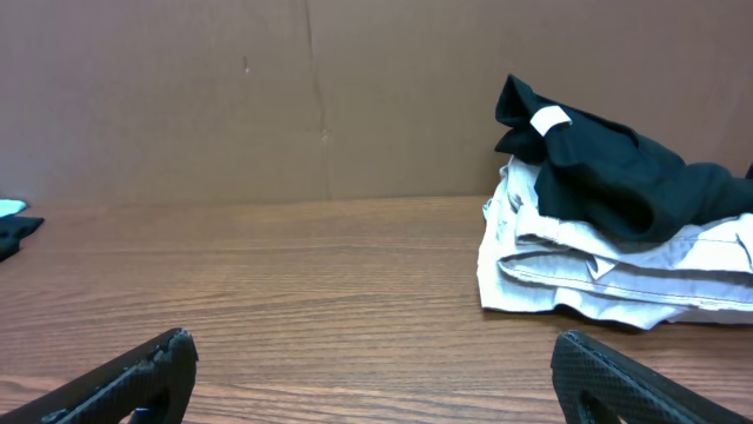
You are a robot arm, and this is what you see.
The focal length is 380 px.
**Question:** how far left-right is the small white tag relative to the hand
Measure in millimetres. Use a full sentence.
**Answer:** To be in line with the small white tag, the fingertips should slide 168 mm to the right.

**Question:** How far ahead of the fingertips, in the direction they point, is the small white tag, in millimetres? Use a full sentence.
**Answer:** Measured along the approach axis, the fingertips are short of the small white tag by 300 mm.

**Question:** How much higher or lower than the tool line is the small white tag, as seen by the wrist camera, in millimetres? Use a full sentence.
**Answer:** Seen from the wrist camera, the small white tag sits off the gripper axis vertically, at 2 mm up.

